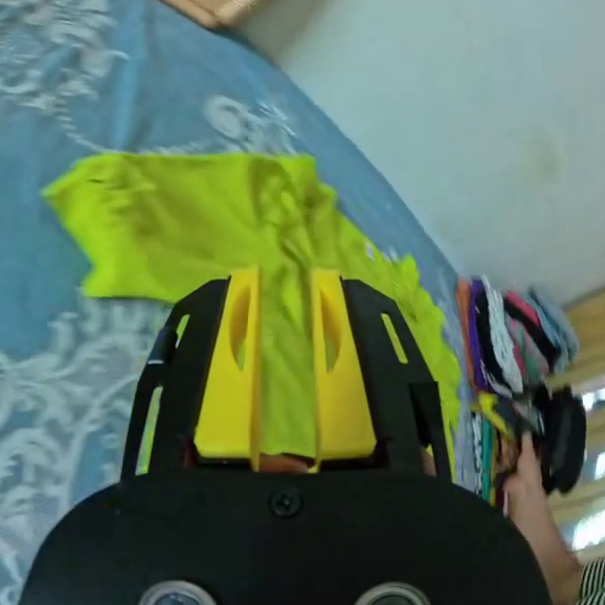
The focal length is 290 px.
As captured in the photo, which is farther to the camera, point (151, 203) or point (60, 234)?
point (151, 203)

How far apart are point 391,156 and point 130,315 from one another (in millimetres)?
890

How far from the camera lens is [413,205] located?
0.999 m

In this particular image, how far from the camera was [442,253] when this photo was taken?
1203 millimetres

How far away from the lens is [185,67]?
0.363 meters

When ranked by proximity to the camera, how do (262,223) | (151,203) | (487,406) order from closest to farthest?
1. (151,203)
2. (262,223)
3. (487,406)

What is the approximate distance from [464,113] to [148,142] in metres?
0.850

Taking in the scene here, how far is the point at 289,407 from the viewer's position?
31.9cm

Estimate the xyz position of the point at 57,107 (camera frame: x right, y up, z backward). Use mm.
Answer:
(-259, 203, -197)

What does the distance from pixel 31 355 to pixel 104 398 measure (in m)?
0.063

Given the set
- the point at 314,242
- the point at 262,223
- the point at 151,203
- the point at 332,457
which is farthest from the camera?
the point at 314,242

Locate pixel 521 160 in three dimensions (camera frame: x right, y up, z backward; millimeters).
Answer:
(756, 463, -765)

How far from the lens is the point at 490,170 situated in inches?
32.40

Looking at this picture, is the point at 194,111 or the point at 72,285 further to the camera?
the point at 194,111

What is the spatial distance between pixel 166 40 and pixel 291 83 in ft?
1.265

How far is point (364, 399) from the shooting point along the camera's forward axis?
0.075m

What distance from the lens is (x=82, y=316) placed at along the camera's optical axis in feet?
0.625

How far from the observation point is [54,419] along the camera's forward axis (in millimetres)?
152

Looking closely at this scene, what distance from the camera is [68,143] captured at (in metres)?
0.205

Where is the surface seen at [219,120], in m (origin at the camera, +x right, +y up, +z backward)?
(-0.127, 0.279, -0.388)

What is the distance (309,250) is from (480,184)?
2.811 feet

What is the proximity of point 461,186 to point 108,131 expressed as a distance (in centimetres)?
104.3

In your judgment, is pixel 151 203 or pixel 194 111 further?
pixel 194 111
